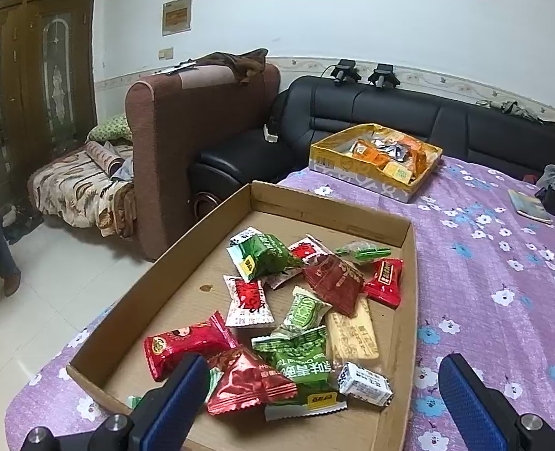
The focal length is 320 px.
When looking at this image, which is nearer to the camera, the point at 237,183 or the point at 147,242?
the point at 237,183

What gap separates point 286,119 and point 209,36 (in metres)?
1.03

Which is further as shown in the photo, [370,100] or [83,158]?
[83,158]

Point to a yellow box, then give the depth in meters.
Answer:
(333, 162), 0.520 meters

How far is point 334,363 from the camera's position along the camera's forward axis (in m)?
0.20

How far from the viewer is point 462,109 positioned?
1.32m

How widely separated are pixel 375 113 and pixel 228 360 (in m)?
1.54

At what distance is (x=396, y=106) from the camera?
1438 millimetres

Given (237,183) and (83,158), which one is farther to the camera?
(83,158)

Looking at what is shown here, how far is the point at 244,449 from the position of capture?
6.21 inches

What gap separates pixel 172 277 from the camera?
0.897ft

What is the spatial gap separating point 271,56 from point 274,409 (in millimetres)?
2085

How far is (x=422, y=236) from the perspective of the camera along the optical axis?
14.94 inches

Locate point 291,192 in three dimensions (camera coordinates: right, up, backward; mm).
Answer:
(17, 39, -384)

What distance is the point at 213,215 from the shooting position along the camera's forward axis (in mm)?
333

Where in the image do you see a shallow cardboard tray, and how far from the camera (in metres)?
(162, 280), 0.261 metres

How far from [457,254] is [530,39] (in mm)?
1699

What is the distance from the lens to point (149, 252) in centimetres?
157.2

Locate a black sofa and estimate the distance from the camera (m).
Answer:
(430, 115), 1.369 m

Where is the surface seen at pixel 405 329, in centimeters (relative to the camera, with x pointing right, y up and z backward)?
(9.6, -7.8, -21.8)
